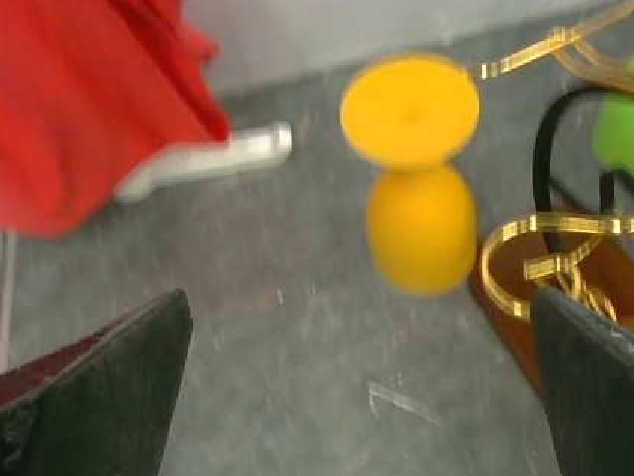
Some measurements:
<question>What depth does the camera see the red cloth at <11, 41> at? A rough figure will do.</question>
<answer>The red cloth at <11, 41> lies at roughly 42 cm from the camera.</answer>
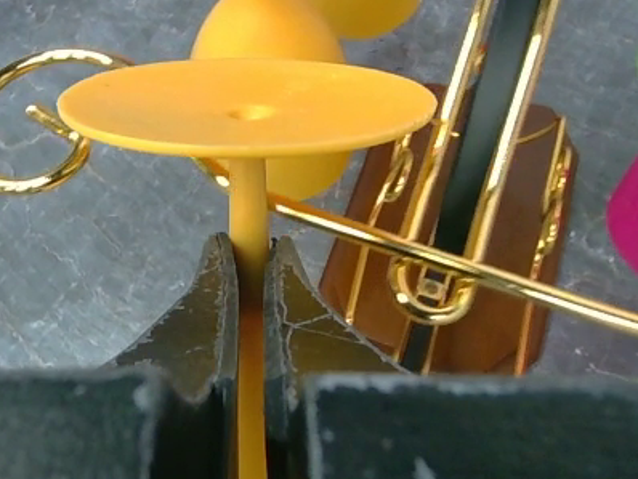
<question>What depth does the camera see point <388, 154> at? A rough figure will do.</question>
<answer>Point <388, 154> lies at roughly 45 cm from the camera.</answer>
